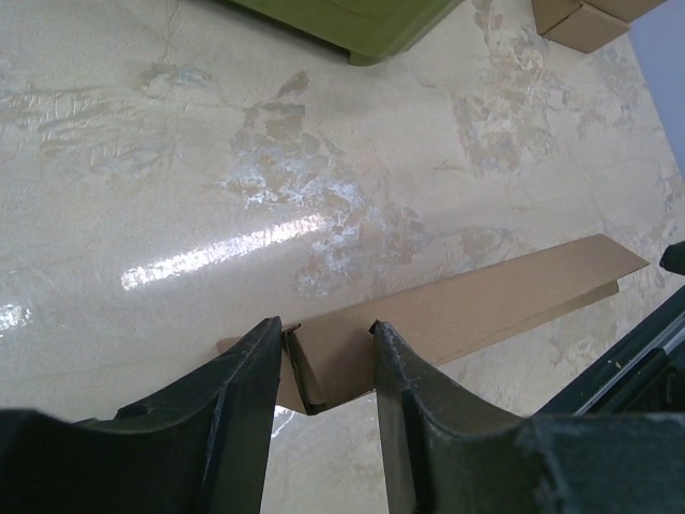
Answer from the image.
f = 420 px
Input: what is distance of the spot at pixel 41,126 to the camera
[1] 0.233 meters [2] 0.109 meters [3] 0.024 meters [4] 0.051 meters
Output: [1]
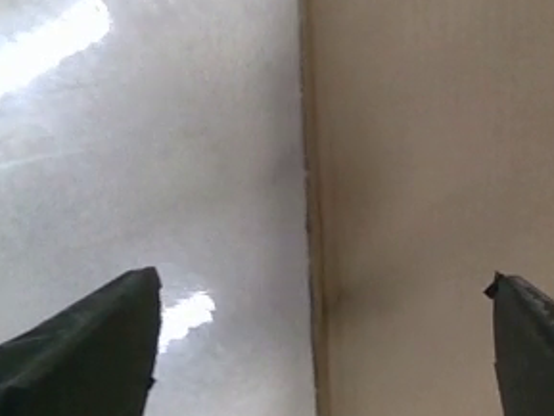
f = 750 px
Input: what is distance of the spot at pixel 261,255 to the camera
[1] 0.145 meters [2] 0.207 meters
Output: [2]
